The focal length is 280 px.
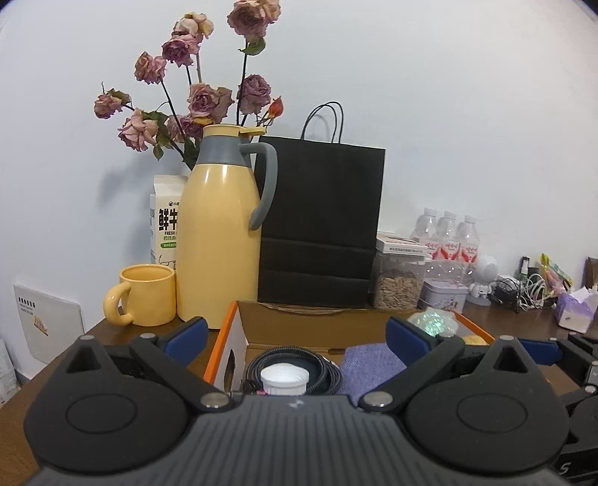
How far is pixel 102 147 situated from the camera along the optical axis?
1.947 feet

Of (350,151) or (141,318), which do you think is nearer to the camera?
(141,318)

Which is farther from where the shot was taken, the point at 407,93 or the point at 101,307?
the point at 101,307

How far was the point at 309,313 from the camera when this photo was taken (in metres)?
0.367

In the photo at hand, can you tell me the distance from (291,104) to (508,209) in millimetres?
680

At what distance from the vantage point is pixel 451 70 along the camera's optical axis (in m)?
0.569

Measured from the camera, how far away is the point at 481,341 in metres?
0.253

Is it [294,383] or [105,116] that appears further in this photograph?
[105,116]

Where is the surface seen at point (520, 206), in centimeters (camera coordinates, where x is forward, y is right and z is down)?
(64.6, 68.0, -13.3)

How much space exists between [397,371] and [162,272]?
15.46 inches

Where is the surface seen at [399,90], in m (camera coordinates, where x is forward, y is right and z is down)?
(0.586, 0.257, -0.399)

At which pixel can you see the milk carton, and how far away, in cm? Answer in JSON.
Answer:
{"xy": [165, 220], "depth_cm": 46.0}

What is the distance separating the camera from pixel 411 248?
50.6 cm

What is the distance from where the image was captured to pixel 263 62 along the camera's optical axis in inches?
22.36

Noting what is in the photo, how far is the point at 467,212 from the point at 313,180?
17.53 inches

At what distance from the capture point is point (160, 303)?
1.274ft

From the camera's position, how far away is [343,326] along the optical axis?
14.68 inches

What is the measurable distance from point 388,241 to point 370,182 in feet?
0.387
